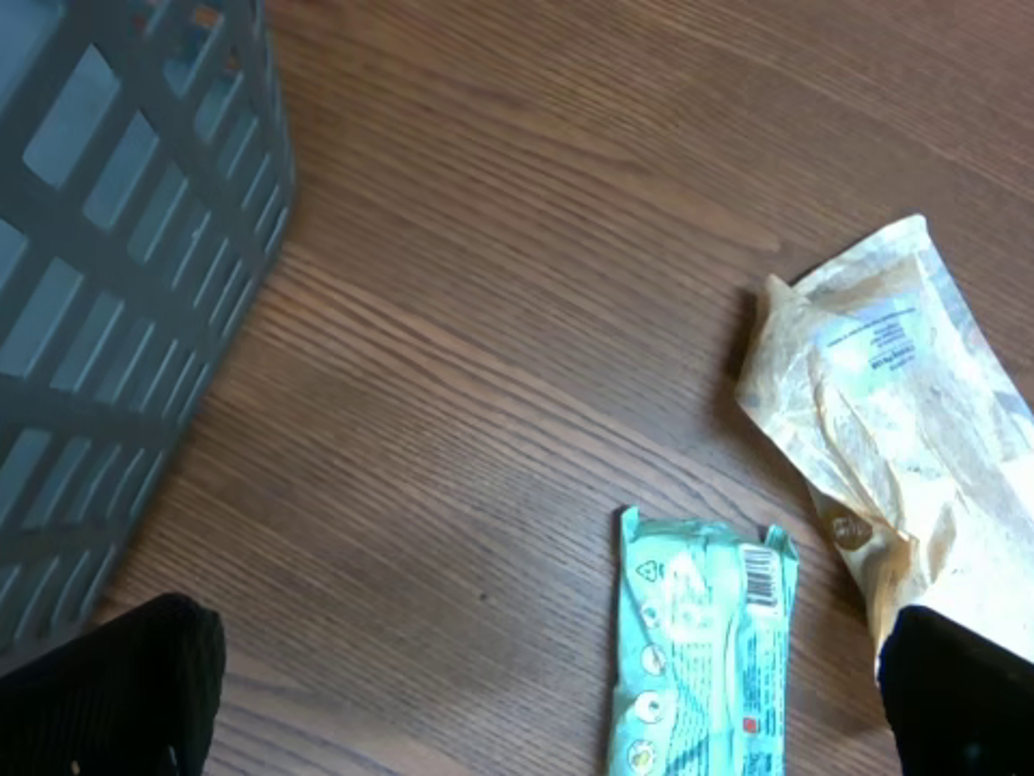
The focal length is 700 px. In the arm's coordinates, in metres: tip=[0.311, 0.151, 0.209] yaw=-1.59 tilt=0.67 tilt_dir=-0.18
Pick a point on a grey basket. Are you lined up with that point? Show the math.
Grey basket: pixel (74, 151)
Spot straight below the gripper: (480, 566)
Gap right in the picture ≈ -0.090 m
Gap up in the picture ≈ 0.087 m
Picture right, in the arm's axes = (cos(yaw), sin(yaw)) = (cos(-1.59), sin(-1.59)) = (-0.019, -1.000)
Picture up, in the arm's axes = (-sin(yaw), cos(yaw)) = (1.000, -0.019)
Move = gap right * picture right + gap up * picture up = -0.090 * (-0.019, -1.000) + 0.087 * (1.000, -0.019) = (0.089, 0.088) m
Target = tip + move = (0.311, 0.151) + (0.089, 0.088) = (0.400, 0.239) m
Distance to move = sqrt(0.089^2 + 0.088^2) = 0.125 m
Lined up (within 0.02 m)? 0.125 >= 0.02, so no
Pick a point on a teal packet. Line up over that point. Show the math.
Teal packet: pixel (705, 596)
Spot straight below the gripper: (480, 566)
Gap right in the picture ≈ 0.094 m
Gap up in the picture ≈ -0.011 m
Picture right, in the arm's axes = (cos(yaw), sin(yaw)) = (cos(-1.59), sin(-1.59)) = (-0.019, -1.000)
Picture up, in the arm's axes = (-sin(yaw), cos(yaw)) = (1.000, -0.019)
Move = gap right * picture right + gap up * picture up = 0.094 * (-0.019, -1.000) + (-0.011) * (1.000, -0.019) = (-0.013, -0.094) m
Target = tip + move = (0.311, 0.151) + (-0.013, -0.094) = (0.298, 0.057) m
Distance to move = sqrt((-0.013)^2 + (-0.094)^2) = 0.095 m
Lined up before moving (within 0.02 m)? 0.095 >= 0.02, so no
